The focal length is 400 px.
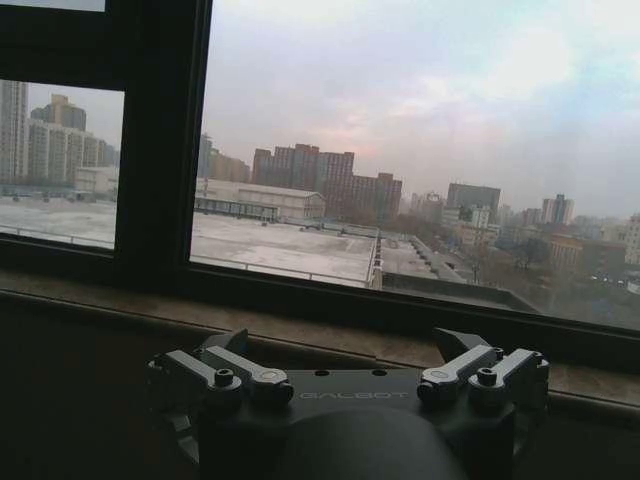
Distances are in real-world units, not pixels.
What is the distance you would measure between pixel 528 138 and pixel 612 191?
5.00 inches

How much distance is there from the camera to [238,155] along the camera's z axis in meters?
0.572

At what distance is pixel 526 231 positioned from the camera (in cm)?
53.5

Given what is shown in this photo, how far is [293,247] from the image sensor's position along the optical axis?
57.7 centimetres

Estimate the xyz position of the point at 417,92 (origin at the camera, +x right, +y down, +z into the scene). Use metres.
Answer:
(0.130, -0.208, 0.532)

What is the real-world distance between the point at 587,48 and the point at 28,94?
79.6 cm

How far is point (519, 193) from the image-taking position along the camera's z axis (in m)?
0.534

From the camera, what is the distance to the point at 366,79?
0.546 metres

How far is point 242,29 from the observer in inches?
21.92

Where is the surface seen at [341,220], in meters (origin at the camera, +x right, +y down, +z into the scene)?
(0.029, -0.037, 0.567)

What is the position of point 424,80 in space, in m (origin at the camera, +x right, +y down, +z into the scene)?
(0.139, -0.224, 0.530)

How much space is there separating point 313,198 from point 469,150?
22.7 centimetres

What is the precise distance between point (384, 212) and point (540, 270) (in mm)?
224

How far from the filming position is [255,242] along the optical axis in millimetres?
578

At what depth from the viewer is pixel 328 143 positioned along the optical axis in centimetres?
56.5

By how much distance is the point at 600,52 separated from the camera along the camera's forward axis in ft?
1.635

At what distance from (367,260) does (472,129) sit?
0.759 ft

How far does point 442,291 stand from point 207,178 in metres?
0.375
